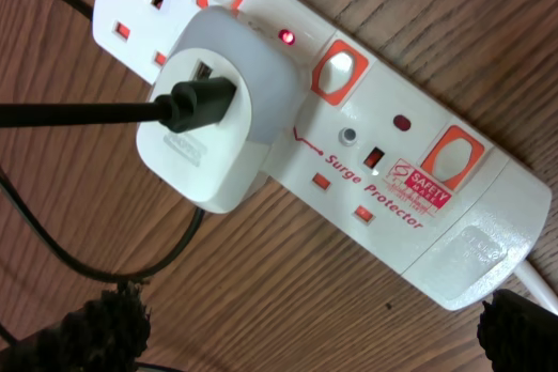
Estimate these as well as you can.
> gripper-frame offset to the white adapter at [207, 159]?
1.5 in left, 1.1 in up and 1.3 in forward to reach the white adapter at [207, 159].
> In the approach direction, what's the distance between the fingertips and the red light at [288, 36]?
Estimated 2.7 in.
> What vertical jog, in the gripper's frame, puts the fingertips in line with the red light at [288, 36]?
The up/down move of the end effector in its own frame that lines it up with the red light at [288, 36] is 2.6 in up.
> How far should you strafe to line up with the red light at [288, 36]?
From here, 0.5 in left.
